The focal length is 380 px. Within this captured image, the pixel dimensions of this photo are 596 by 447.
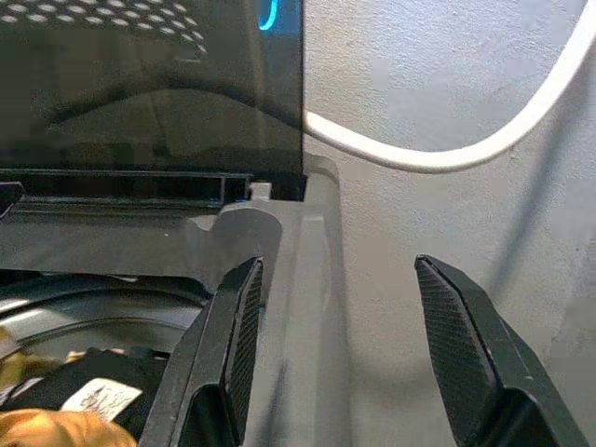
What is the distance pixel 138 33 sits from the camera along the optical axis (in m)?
0.290

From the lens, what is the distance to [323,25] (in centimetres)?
41.2

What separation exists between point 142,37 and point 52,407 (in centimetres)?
29.6

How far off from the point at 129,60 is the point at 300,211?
0.184m

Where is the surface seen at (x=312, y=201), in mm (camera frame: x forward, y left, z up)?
(285, -10, 13)

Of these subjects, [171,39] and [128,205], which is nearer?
[171,39]

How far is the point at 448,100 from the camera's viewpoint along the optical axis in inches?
16.97

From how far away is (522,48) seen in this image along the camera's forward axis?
0.406 metres

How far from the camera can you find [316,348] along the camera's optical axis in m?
0.160

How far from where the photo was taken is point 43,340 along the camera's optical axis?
41.2 cm

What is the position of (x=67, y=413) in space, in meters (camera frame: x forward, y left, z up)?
(0.277, 0.171, -0.144)

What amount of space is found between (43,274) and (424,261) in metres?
0.452

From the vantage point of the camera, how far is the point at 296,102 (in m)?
0.291

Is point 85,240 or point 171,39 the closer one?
point 171,39

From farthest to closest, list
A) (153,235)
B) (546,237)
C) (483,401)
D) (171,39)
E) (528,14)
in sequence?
1. (546,237)
2. (528,14)
3. (153,235)
4. (171,39)
5. (483,401)

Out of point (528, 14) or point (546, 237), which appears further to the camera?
point (546, 237)

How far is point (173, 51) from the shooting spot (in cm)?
29.2

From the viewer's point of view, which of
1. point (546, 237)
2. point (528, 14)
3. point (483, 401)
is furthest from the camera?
point (546, 237)

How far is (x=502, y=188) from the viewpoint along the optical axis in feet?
1.544

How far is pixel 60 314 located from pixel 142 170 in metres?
0.218

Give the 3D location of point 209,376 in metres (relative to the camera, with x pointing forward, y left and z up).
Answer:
(0.069, 0.016, -0.029)

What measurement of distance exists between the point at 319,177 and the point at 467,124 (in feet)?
0.745

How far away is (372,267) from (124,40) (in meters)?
0.396
